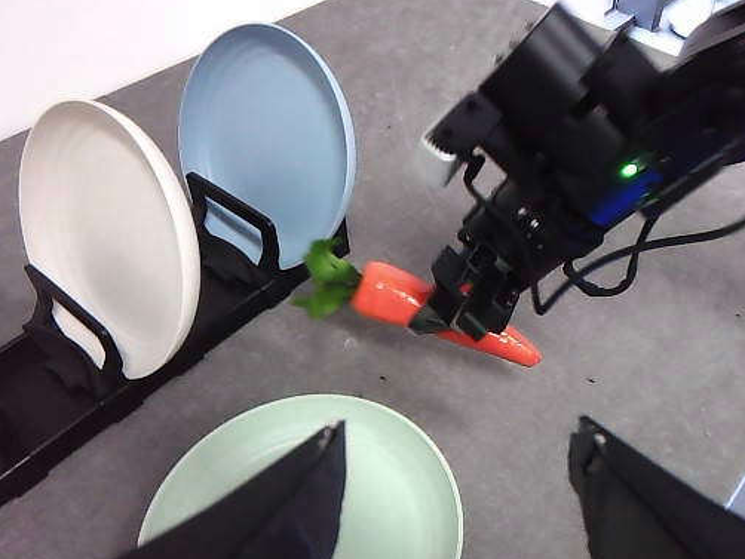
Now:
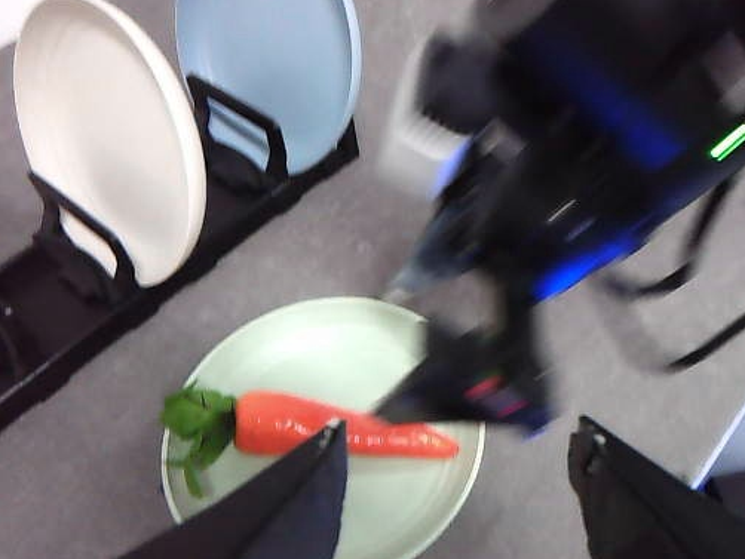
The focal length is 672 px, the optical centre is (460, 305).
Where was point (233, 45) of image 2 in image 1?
[233, 148]
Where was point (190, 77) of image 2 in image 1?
[190, 174]
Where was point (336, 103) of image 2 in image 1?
[330, 199]
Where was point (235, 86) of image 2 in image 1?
[232, 186]
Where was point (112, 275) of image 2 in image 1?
[99, 367]
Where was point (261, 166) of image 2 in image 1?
[254, 261]
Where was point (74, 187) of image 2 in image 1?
[70, 281]
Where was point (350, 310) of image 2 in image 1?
[333, 406]
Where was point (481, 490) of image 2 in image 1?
out of view
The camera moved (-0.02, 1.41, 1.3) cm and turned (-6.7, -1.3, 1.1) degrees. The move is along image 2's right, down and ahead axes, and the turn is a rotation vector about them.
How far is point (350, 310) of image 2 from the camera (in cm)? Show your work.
Match in image 1: (333, 406)
Lens distortion: small
Without the rotation = (333, 406) rotated by (6.7, 1.3, -1.1) degrees = (351, 329)
Shift in y = 329 − 310 = 19 px
Pixels from centre = 329 − 305 = 24 px
Depth = (focal length × move down − pixels from centre × move ahead) / shift = (672 × 1.41 − 24 × 1.3) / 19 = (947.52 − 31.2) / 19 = 916.32 / 19 = 48.2 cm
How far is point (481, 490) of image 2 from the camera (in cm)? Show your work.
Match in image 1: out of view, so can't triangulate
Depth ≈ 42.9 cm
